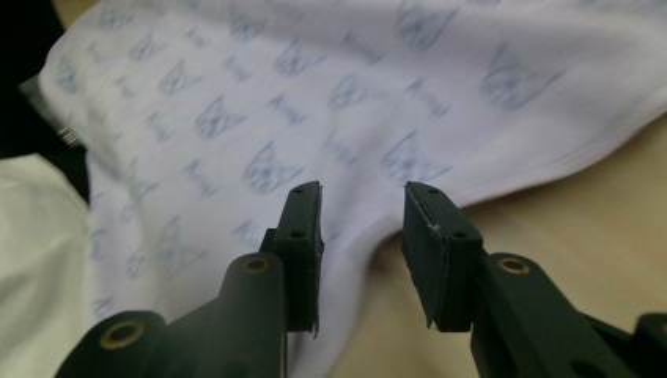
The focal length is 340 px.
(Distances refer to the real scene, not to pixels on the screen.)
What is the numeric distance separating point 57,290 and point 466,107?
0.265 meters

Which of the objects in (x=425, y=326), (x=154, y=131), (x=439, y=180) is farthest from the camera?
(x=154, y=131)

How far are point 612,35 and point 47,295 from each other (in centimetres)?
33.7

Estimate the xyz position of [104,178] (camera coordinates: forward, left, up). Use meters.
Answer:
(0.238, 0.160, 0.007)

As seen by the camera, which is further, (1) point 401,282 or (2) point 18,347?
(2) point 18,347

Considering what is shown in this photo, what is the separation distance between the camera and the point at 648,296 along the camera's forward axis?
0.119 m

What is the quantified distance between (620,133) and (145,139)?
24.8 cm

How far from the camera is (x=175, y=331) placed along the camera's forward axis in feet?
0.199

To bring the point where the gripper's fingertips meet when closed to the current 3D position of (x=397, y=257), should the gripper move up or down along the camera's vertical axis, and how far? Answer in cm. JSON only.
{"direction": "down", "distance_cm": 2.4}

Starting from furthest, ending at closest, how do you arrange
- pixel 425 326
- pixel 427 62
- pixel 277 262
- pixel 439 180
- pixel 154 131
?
pixel 154 131 → pixel 427 62 → pixel 439 180 → pixel 425 326 → pixel 277 262

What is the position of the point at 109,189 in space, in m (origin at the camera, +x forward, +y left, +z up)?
(0.233, 0.153, -0.001)

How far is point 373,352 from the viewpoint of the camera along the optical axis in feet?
0.459

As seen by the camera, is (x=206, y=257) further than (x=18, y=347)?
No

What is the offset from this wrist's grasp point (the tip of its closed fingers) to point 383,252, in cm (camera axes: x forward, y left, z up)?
(4.5, -1.4, -2.3)

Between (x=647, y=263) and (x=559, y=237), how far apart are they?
28 mm

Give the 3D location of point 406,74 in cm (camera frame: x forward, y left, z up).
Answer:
(19.2, -4.1, 6.4)

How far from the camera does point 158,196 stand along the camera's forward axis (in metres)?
0.184

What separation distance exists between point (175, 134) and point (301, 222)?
0.157 m

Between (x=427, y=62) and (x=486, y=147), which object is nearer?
(x=486, y=147)

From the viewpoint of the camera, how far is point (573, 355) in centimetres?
4.7

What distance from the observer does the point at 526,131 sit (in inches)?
6.36

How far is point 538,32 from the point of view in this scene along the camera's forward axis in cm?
16.5

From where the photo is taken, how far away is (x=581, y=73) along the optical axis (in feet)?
0.524

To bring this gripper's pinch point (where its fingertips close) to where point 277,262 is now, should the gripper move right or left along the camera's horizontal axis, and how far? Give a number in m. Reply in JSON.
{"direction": "left", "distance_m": 0.020}

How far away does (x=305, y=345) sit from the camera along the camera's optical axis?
0.132 meters

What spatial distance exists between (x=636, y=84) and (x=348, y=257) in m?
0.148

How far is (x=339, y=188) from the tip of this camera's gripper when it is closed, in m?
0.053
